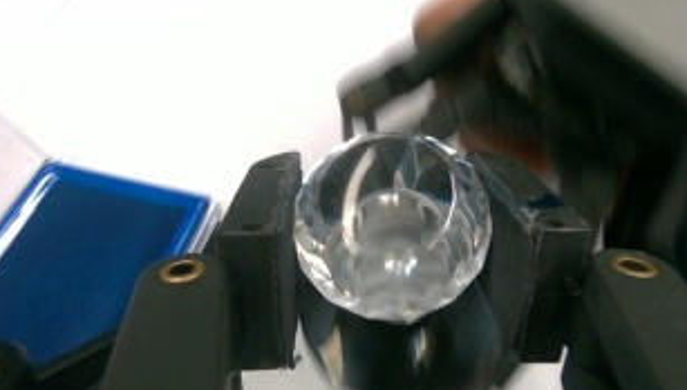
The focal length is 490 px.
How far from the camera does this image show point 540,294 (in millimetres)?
80

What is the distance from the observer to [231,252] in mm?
80

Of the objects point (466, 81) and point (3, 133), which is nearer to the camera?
point (466, 81)

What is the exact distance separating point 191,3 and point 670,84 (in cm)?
30.6

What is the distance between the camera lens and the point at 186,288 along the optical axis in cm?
7.3

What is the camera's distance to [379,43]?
31.4 centimetres

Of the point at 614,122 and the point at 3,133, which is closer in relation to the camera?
the point at 614,122

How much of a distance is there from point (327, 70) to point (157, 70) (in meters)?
0.102

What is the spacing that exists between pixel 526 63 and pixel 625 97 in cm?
2.8

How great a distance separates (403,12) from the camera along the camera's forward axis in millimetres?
333

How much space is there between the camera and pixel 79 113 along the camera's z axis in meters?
0.280

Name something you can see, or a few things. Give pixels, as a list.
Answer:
- knob (392,227)

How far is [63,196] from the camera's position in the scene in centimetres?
22.8

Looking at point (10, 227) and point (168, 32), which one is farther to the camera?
point (168, 32)

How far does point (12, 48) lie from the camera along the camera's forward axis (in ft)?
1.023

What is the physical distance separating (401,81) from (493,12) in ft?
0.106

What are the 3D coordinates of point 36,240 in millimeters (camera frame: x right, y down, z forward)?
(-133, 20, 213)

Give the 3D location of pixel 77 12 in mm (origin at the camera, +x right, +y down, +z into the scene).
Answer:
(-176, -120, 333)
